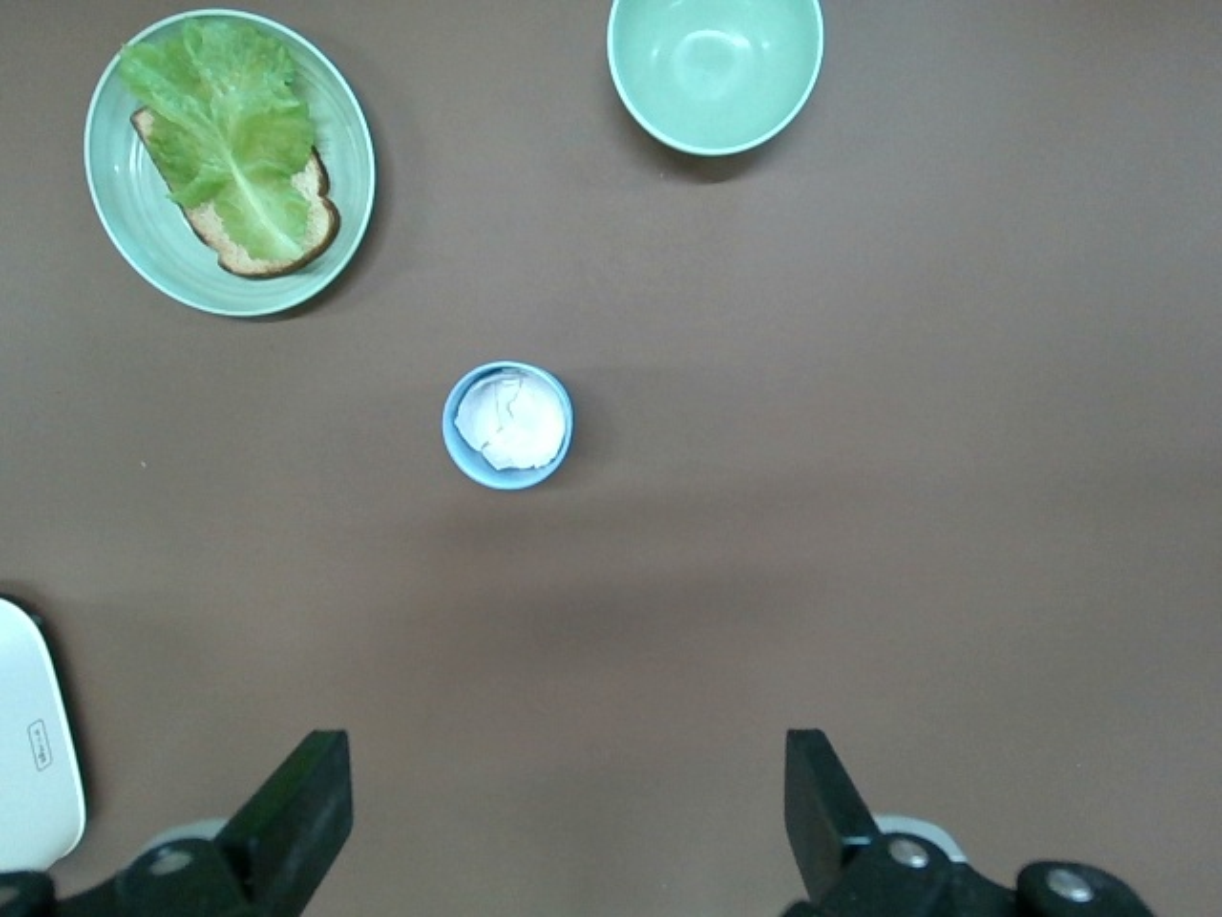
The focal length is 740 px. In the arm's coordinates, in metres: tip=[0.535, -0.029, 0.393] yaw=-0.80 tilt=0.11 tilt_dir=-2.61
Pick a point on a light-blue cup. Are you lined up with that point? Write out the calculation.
Light-blue cup: pixel (503, 478)
Where the gripper would land: (617, 442)
Error right in the picture ≈ -0.075 m
Error up in the picture ≈ -0.012 m
Picture right, in the arm's axes = (cos(yaw), sin(yaw)) = (cos(-0.80), sin(-0.80)) = (0.697, -0.717)
Picture up, in the arm's axes = (-sin(yaw), cos(yaw)) = (0.717, 0.697)
Move = error right × picture right + error up × picture up = -0.075 × (0.697, -0.717) + (-0.012) × (0.717, 0.697) = (-0.061, 0.045) m
New position = tip + move = (0.535, -0.029) + (-0.061, 0.045) = (0.474, 0.016) m
Length of the move = √((-0.061)² + 0.045²) = 0.076 m
Lined up (within 0.02 m)? 0.076 ≥ 0.02, so no
